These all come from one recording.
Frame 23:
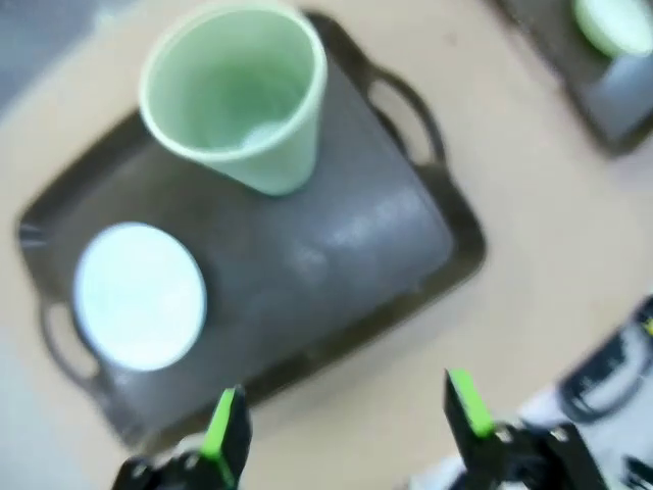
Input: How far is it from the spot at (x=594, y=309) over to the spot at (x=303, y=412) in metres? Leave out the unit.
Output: 0.342
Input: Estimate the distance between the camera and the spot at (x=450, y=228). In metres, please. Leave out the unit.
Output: 0.320
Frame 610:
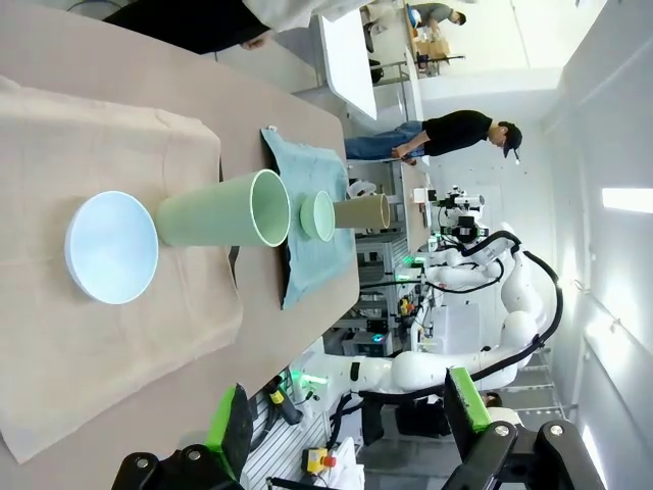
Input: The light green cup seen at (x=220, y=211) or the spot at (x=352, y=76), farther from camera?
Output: spot at (x=352, y=76)
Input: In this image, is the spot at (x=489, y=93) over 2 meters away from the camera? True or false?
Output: true
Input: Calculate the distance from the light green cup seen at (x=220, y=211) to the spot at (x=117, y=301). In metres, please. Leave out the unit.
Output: 0.155
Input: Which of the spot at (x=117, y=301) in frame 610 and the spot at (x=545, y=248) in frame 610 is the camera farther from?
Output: spot at (x=545, y=248) in frame 610
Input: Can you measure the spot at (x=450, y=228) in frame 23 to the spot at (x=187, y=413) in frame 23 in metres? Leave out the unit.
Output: 0.291
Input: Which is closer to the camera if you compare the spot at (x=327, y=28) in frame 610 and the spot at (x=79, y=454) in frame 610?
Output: spot at (x=79, y=454) in frame 610
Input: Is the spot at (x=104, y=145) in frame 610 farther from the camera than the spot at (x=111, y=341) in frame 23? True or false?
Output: true
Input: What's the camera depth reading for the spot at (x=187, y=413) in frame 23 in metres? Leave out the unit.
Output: 0.297
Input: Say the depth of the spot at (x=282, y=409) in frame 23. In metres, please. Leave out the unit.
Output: 0.311
